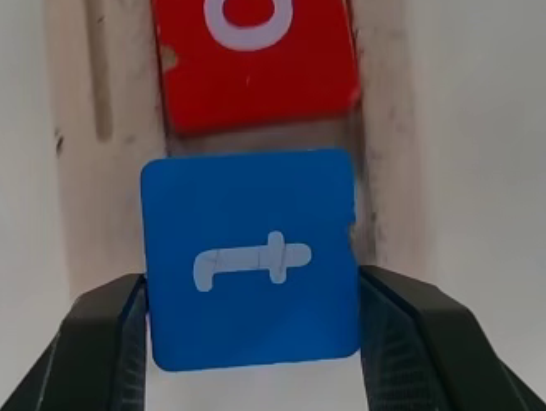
width check, the blue block vs 6 centimeters: is it wider
Answer yes or no.
No.
Guess how far the blue block is from the lens. Measure in cm.
~9 centimeters.
